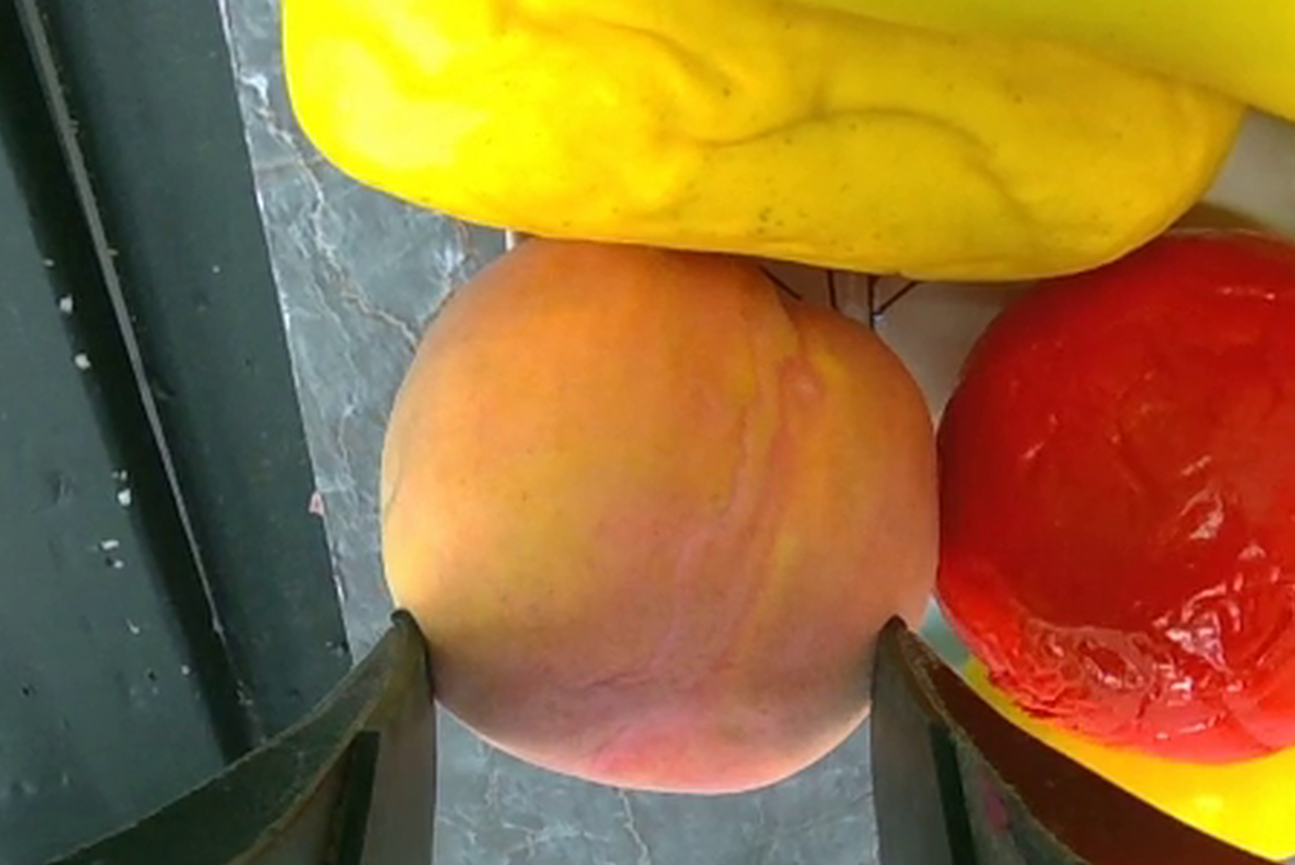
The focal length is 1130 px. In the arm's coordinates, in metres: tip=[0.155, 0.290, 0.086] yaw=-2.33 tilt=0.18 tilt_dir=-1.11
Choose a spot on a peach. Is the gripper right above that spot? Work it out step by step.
Peach: at (657, 507)
Spot straight below the gripper: (665, 652)
Offset right in the picture ≈ -0.001 m
Offset up in the picture ≈ 0.027 m
Picture right, in the arm's axes = (cos(yaw), sin(yaw)) = (cos(-2.33), sin(-2.33)) = (-0.688, -0.725)
Picture up, in the arm's axes = (-sin(yaw), cos(yaw)) = (0.725, -0.688)
Move = offset right × picture right + offset up × picture up = -0.001 × (-0.688, -0.725) + 0.027 × (0.725, -0.688) = (0.020, -0.018) m
Target = tip + move = (0.155, 0.290) + (0.020, -0.018) = (0.175, 0.272) m
Distance to move = √(0.020² + (-0.018)²) = 0.027 m
Lined up (within 0.02 m)? 0.027 ≥ 0.02, so no
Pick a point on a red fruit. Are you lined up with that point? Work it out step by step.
Red fruit: at (1206, 493)
Spot straight below the gripper: (665, 652)
Offset right in the picture ≈ 0.064 m
Offset up in the picture ≈ 0.027 m
Picture right, in the arm's axes = (cos(yaw), sin(yaw)) = (cos(-2.33), sin(-2.33)) = (-0.688, -0.725)
Picture up, in the arm's axes = (-sin(yaw), cos(yaw)) = (0.725, -0.688)
Move = offset right × picture right + offset up × picture up = 0.064 × (-0.688, -0.725) + 0.027 × (0.725, -0.688) = (-0.024, -0.065) m
Target = tip + move = (0.155, 0.290) + (-0.024, -0.065) = (0.131, 0.225) m
Distance to move = √((-0.024)² + (-0.065)²) = 0.069 m
Lined up (within 0.02 m)? 0.069 ≥ 0.02, so no
